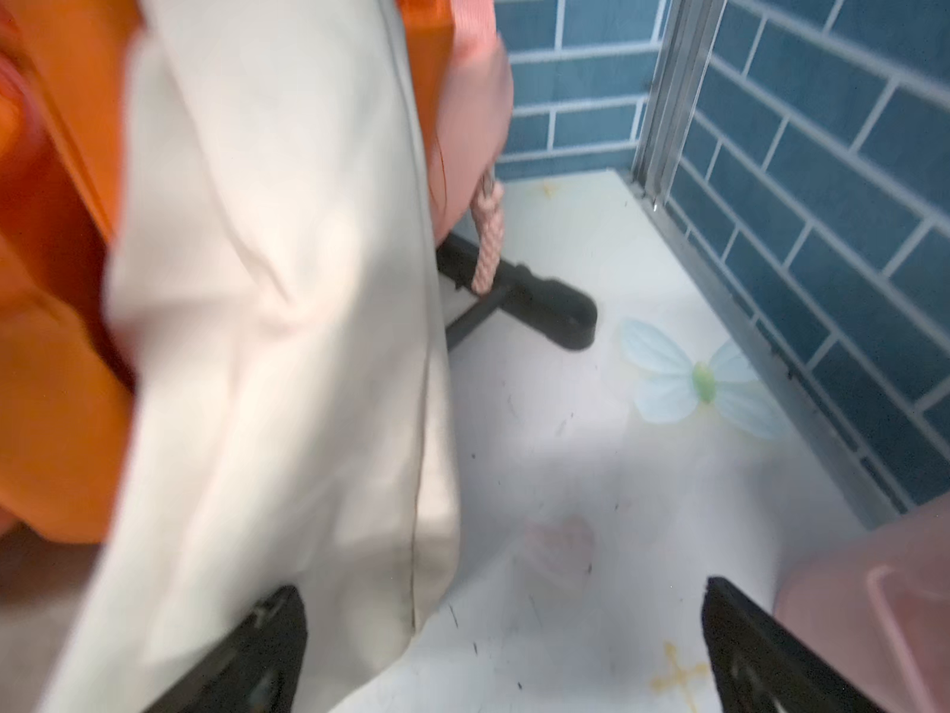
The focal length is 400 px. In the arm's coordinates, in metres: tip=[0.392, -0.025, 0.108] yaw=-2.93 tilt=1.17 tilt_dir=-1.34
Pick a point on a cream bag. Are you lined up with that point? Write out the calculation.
Cream bag: at (286, 310)
Where the gripper would land if lowered vertically: (499, 659)
Offset right in the picture ≈ -0.040 m
Offset up in the picture ≈ 0.035 m
Picture right, in the arm's axes = (cos(yaw), sin(yaw)) = (cos(-2.93), sin(-2.93)) = (-0.978, -0.210)
Picture up, in the arm's axes = (-sin(yaw), cos(yaw)) = (0.210, -0.978)
Move = offset right * picture right + offset up * picture up = -0.040 * (-0.978, -0.210) + 0.035 * (0.210, -0.978) = (0.046, -0.026) m
New position = tip + move = (0.392, -0.025) + (0.046, -0.026) = (0.438, -0.051) m
Distance to move = sqrt(0.046^2 + (-0.026)^2) = 0.053 m
Lined up (within 0.02 m)? 0.053 >= 0.02, so no
